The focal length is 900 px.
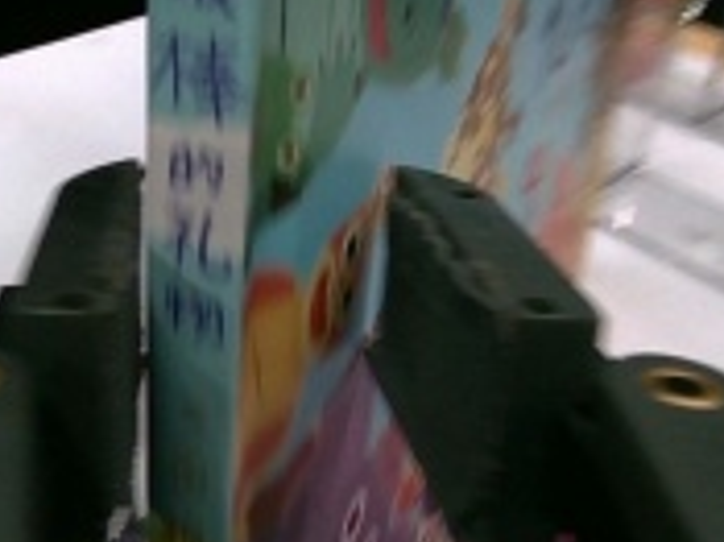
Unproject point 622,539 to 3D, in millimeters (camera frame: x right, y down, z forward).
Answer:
(18, 19, 71)

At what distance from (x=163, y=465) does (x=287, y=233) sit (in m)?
0.025

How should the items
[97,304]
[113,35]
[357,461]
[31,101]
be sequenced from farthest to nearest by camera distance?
[113,35] > [31,101] > [357,461] > [97,304]

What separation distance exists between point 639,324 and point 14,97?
0.299 m

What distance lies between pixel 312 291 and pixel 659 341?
262mm

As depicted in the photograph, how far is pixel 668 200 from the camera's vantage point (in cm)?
39.4

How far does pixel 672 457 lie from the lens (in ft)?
0.221

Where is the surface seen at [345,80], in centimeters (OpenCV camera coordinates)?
(-0.2, -2.1, 9.9)

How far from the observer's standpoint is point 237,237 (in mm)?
76

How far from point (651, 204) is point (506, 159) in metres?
0.220

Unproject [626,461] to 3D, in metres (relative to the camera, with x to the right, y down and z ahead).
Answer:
(0.018, 0.013, 0.070)

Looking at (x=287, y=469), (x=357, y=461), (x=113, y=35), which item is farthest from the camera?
(x=113, y=35)

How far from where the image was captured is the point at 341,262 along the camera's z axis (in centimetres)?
9.8

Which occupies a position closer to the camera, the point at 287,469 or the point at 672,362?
the point at 672,362

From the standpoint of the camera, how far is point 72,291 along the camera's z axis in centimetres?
7.4

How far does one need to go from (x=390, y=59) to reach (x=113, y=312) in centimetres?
4.3

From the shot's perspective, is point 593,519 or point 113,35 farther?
point 113,35

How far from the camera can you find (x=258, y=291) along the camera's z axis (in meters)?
0.080

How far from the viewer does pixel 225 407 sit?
0.082 metres

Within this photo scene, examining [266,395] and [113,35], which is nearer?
[266,395]

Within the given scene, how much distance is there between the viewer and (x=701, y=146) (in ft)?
1.423

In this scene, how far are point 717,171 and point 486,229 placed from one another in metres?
0.356

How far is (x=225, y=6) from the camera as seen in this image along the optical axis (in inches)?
3.21
